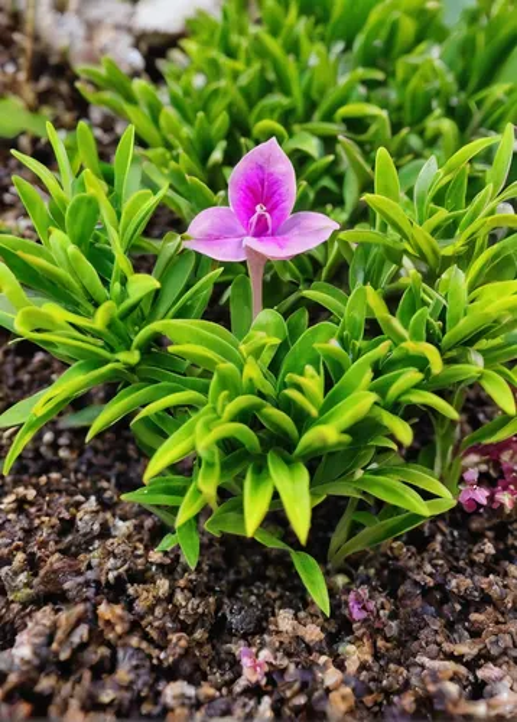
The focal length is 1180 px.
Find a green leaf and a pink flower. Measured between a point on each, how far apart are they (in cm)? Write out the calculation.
Green leaf: at (387, 530), depth ≈ 26.7 cm
Pink flower: at (259, 217), depth ≈ 26.0 cm
Gap in the image plane ≈ 7.6 cm
Depth gap = 26.7 − 26.0 = 0.7 cm
Total distance = √(gap in the image plane² + depth gap²) = √(7.6² + 0.7²) = 7.6 cm
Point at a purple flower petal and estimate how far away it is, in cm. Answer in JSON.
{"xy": [263, 186], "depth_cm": 26.2}
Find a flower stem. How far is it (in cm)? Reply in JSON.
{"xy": [256, 279], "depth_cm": 26.6}
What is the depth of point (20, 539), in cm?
27.5
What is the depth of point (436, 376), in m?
0.251
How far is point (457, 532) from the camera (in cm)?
29.3
